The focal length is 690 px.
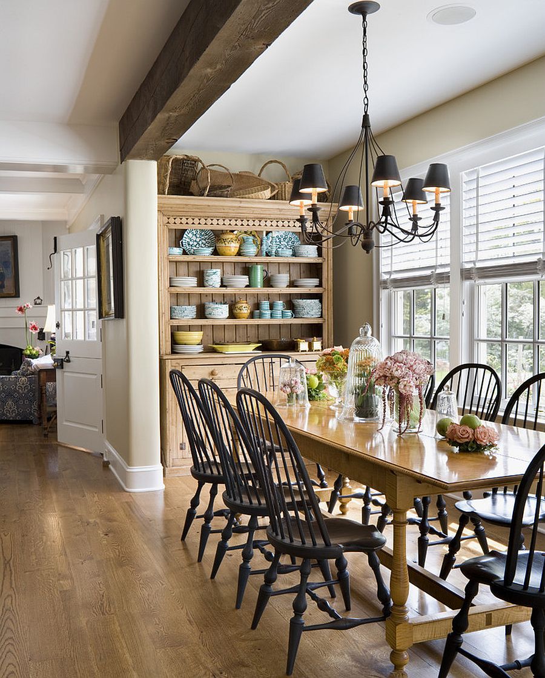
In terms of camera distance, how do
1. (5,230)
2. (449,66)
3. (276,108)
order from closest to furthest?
(449,66), (276,108), (5,230)

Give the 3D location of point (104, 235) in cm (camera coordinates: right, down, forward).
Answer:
(-140, -86, 573)

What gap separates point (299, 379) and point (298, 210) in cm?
277

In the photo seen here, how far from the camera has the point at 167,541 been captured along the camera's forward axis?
3.97m

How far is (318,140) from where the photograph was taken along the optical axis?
5961 millimetres

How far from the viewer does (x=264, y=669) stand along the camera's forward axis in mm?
2520

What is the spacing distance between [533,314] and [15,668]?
335cm

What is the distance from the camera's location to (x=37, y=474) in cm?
572

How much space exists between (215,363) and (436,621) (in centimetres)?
351

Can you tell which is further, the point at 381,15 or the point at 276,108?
the point at 276,108

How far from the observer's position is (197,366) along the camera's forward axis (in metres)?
5.69

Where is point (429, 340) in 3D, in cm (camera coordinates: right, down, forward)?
(119, 1, 523)

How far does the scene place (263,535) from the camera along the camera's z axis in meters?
4.14

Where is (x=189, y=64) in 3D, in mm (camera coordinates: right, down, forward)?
(-375, -1244, 3121)

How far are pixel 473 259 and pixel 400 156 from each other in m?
1.24

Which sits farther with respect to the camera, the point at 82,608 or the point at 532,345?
the point at 532,345

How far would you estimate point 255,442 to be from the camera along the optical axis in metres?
2.65

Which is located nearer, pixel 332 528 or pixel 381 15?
pixel 332 528

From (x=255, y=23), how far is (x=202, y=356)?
341 centimetres

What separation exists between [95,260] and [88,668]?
165 inches

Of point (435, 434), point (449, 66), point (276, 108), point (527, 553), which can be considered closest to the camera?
point (527, 553)

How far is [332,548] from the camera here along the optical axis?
245cm

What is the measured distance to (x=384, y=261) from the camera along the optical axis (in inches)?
228
